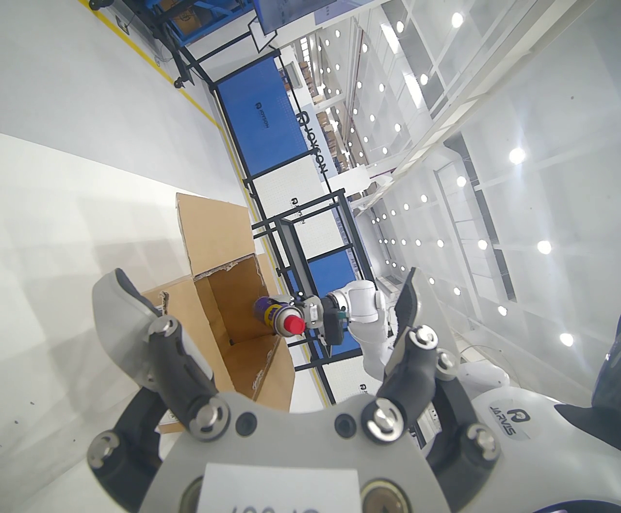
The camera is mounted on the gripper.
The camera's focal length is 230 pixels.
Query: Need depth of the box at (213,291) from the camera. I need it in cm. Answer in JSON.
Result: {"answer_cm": 65.2}
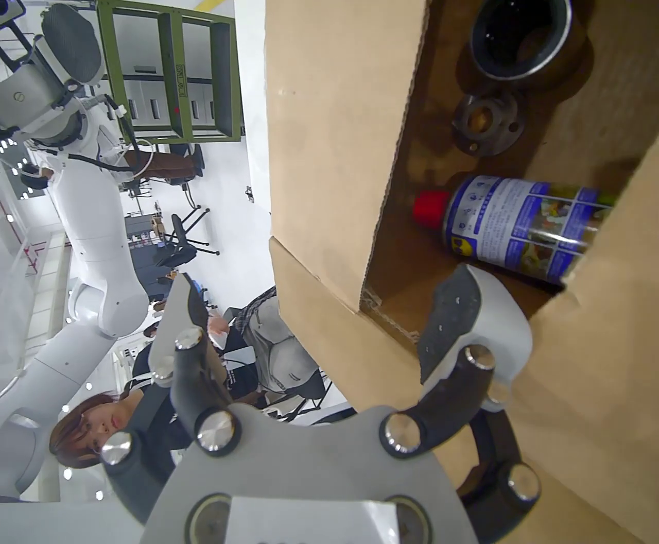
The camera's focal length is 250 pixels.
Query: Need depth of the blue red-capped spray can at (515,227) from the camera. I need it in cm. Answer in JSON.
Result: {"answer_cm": 14.8}
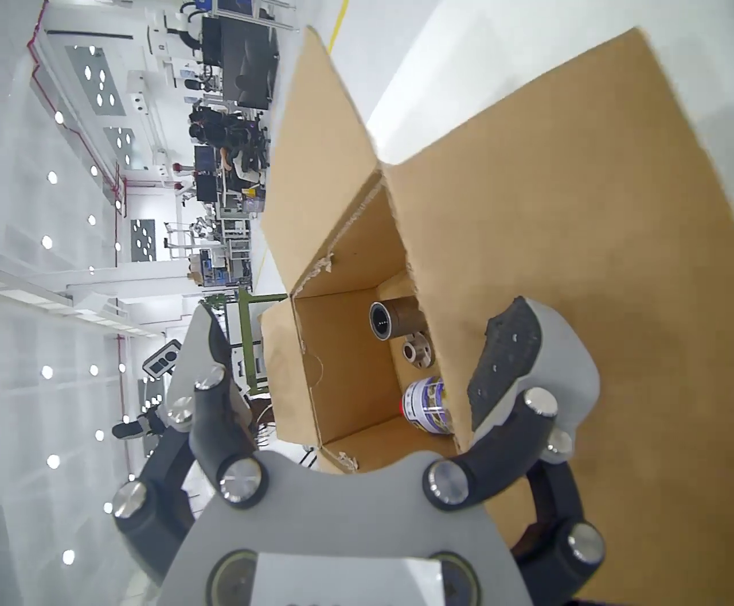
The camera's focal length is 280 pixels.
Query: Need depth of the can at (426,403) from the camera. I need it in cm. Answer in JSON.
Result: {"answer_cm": 29.7}
